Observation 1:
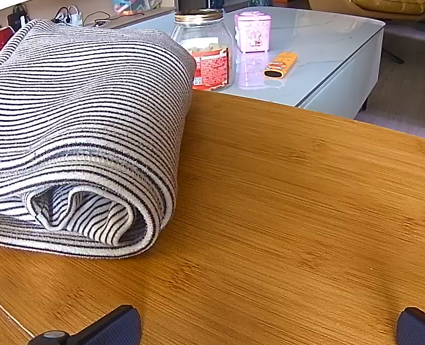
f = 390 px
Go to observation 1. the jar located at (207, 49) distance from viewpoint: 64.8 cm
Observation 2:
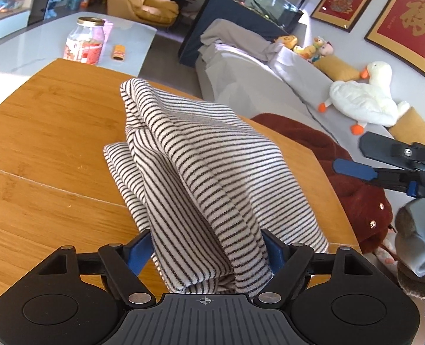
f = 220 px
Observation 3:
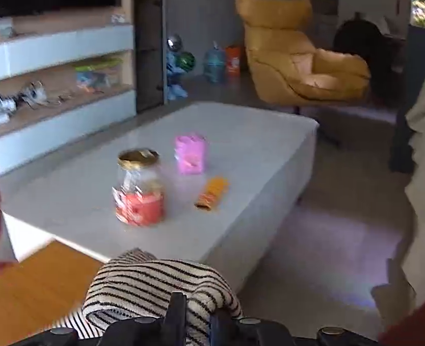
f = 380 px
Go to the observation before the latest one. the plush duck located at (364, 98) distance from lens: 94.6 cm
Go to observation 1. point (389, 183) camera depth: 21.9 cm
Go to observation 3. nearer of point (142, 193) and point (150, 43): Point (142, 193)
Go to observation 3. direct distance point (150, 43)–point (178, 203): 240.5 cm
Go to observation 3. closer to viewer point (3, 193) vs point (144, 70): Point (3, 193)
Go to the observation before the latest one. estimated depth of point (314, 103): 129.4 cm
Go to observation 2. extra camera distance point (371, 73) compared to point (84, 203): 89.9 cm
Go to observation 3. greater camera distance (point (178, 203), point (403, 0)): Point (403, 0)
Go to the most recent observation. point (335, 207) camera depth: 169.2 cm
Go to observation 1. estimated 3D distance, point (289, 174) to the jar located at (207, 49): 46.8 cm
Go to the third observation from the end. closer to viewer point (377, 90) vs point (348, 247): Point (348, 247)
